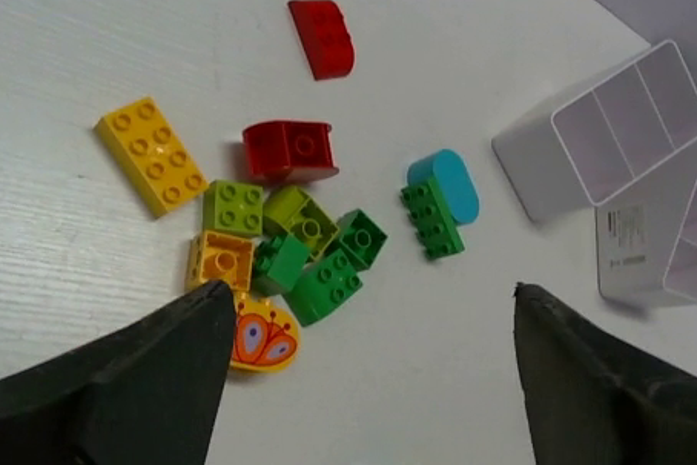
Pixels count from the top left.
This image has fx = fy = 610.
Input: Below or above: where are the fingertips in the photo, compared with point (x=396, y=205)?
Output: below
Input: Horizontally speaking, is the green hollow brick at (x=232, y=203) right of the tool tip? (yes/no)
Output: no
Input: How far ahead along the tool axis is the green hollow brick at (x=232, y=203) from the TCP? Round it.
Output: 16 centimetres
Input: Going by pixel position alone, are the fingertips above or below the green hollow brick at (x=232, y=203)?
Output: below
